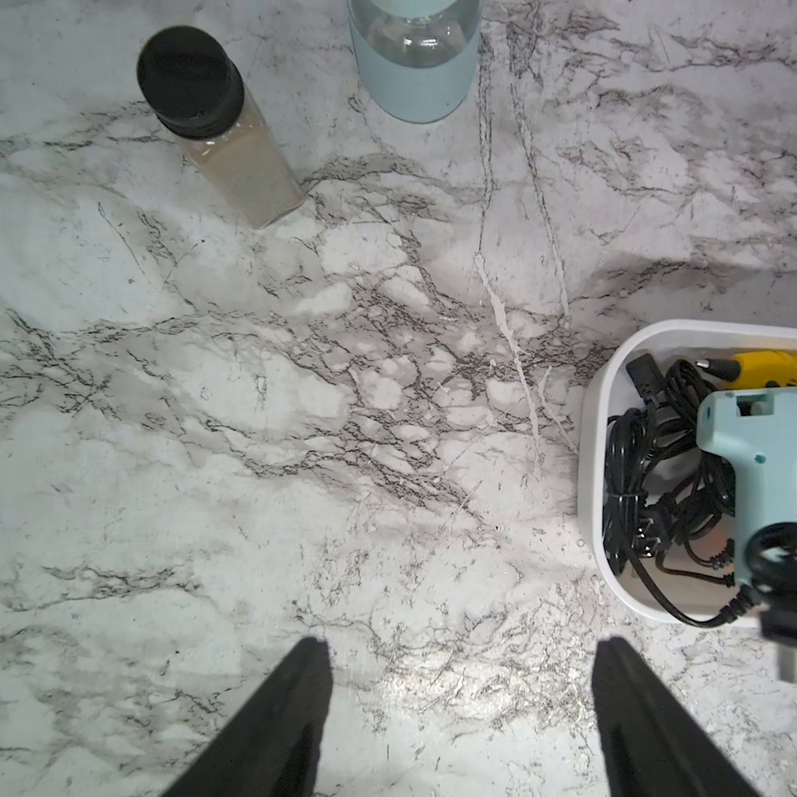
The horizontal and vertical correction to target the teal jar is 2.1 cm to the left and 14.6 cm up.
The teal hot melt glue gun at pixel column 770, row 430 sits 24.8 cm from the camera.
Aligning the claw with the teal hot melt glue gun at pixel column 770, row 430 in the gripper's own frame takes 17.6 cm to the right and 3.5 cm down.
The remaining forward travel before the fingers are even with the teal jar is 24.5 cm.
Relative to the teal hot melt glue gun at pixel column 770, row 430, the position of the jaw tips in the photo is lower.
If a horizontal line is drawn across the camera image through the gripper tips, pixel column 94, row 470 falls above it.
